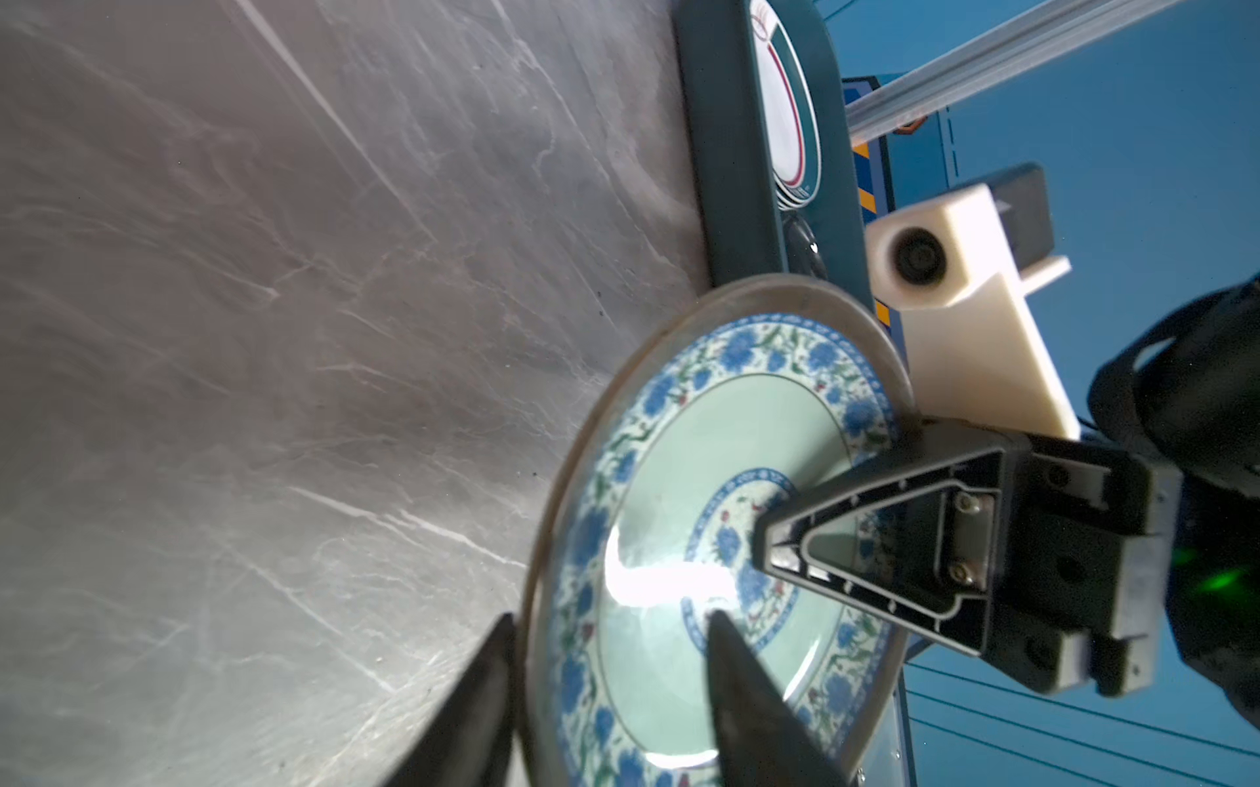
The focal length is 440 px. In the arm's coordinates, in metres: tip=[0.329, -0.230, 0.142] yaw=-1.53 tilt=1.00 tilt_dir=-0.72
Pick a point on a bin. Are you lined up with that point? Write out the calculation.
Bin: pixel (723, 136)
Going straight down, the gripper lands at: (594, 628)
Gap right in the image ≈ 0.211 m
Gap up in the image ≈ 0.279 m
Image right, in the arm's axes = (cos(yaw), sin(yaw)) = (cos(-1.53), sin(-1.53)) = (0.041, -0.999)
Image up, in the arm's axes = (-sin(yaw), cos(yaw)) = (0.999, 0.041)
Move = gap right × image right + gap up × image up = 0.211 × (0.041, -0.999) + 0.279 × (0.999, 0.041) = (0.287, -0.199) m
New position = tip + move = (0.329, -0.230) + (0.287, -0.199) = (0.616, -0.429) m
Length of the move = √(0.287² + (-0.199)²) = 0.349 m
Lined up (within 0.02 m)? 0.349 ≥ 0.02, so no
